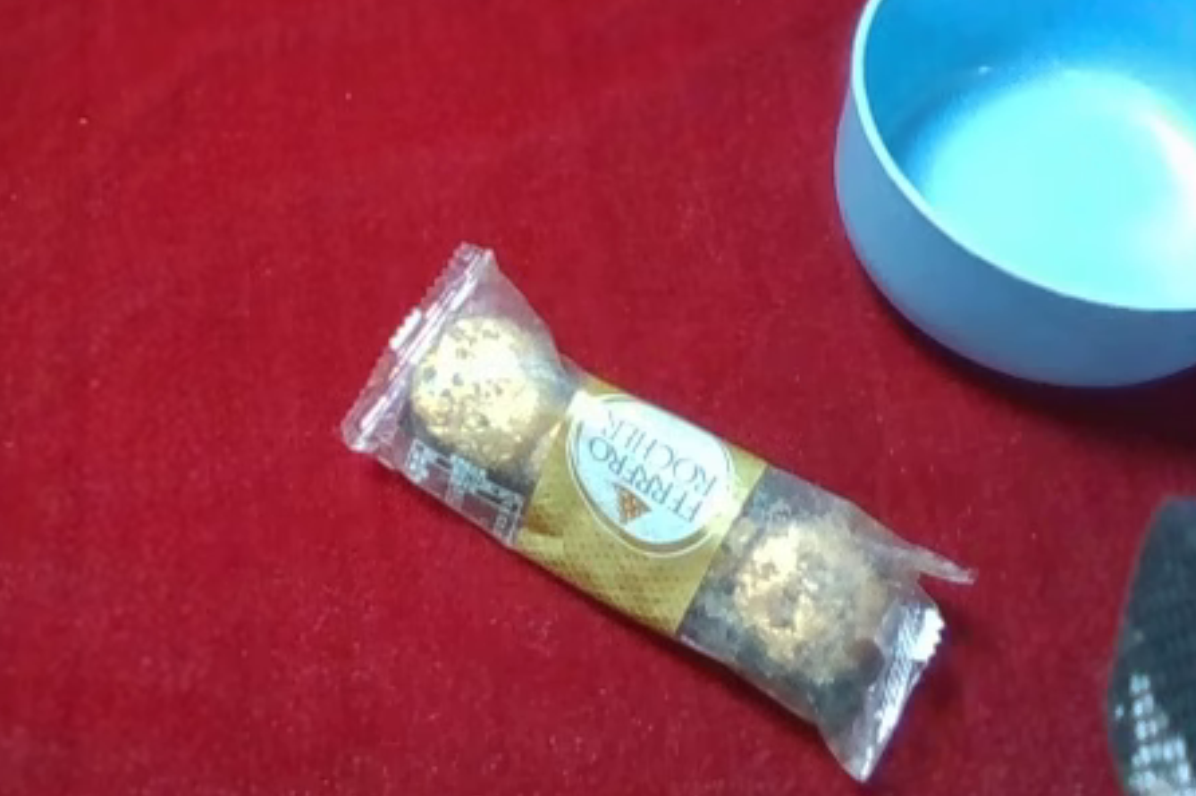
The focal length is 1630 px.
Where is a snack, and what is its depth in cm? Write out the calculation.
Pixel: (661, 518)
Edge pixels: (397, 334), (919, 677)
Apparent span = √((919 − 397)² + (677 − 334)²) = 625 px
True span ≈ 13.3 cm
Distance from the camera = focal length × true span ÷ apparent span = 1630 × 13.3 ÷ 625 = 34.7 cm
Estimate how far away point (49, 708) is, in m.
0.36
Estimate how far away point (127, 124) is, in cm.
44.8
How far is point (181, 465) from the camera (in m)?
0.39
